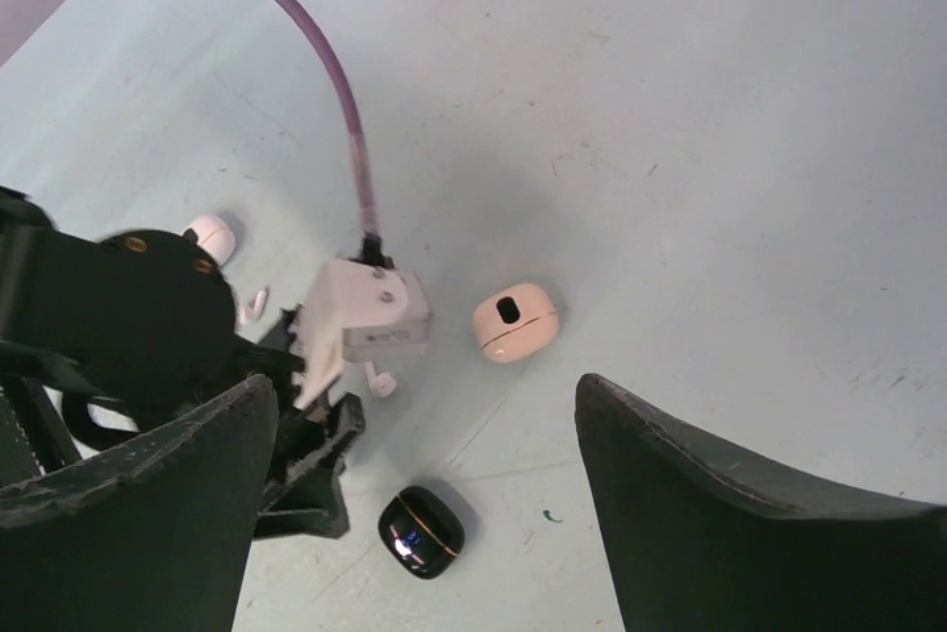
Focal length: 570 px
The lateral offset of the beige case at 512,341 from the gripper fingertips is 5.6cm right.
The forward distance from the fingertips along the tool axis to the beige case is 13.6cm.
With respect to the gripper tips, the lateral displacement of the white earbud at 380,381 is 3.0cm left.
